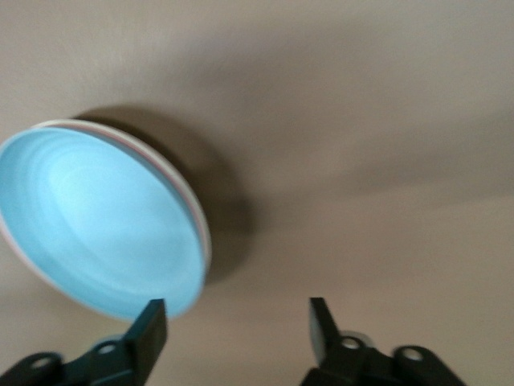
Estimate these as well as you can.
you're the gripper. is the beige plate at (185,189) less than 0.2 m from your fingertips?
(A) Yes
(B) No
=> (A) Yes
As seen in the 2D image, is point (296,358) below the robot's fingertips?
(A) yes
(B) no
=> (A) yes
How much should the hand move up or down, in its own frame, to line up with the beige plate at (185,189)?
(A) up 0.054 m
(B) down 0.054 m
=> (A) up 0.054 m
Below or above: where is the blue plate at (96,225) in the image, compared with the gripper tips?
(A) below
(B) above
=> (B) above
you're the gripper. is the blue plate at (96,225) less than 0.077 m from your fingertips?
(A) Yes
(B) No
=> (B) No
